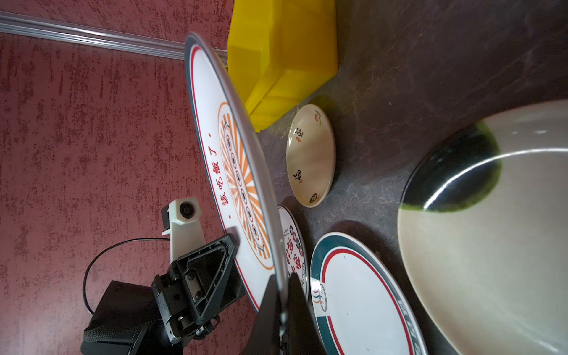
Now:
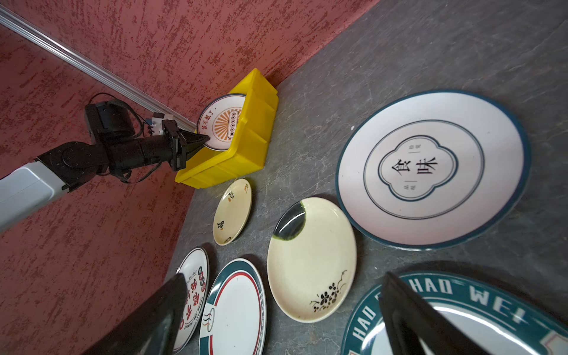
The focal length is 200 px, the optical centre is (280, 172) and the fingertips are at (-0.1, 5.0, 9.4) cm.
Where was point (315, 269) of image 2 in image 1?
out of view
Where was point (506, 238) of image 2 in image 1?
out of view
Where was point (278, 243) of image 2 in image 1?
[420, 219]
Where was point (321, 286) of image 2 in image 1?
out of view
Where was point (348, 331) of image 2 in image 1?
out of view
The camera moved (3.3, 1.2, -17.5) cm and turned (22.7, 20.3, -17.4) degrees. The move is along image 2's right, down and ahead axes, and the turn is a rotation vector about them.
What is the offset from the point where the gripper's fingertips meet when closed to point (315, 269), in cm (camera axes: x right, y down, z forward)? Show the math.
In image 1: out of view, so can't triangulate
Estimated depth: about 27.3 cm
Right of the camera: about 4.8 cm
Down from the camera: about 12.5 cm
Offset = (right, down, depth) - fingertips = (4.8, 12.5, 27.3) - (-0.1, 5.0, 9.4) = (4.9, 7.5, 17.9) cm
If I closed now, would that point be between the fingertips? no
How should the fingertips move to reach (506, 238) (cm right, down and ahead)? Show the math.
In image 1: out of view, so can't triangulate
Estimated depth: about 16.5 cm
Right of the camera: about 18.8 cm
Down from the camera: about 5.1 cm
Offset = (right, down, depth) - fingertips = (18.8, 5.1, 16.5) - (-0.1, 5.0, 9.4) = (18.9, 0.1, 7.1) cm
If I closed now, would that point be between the fingertips? no
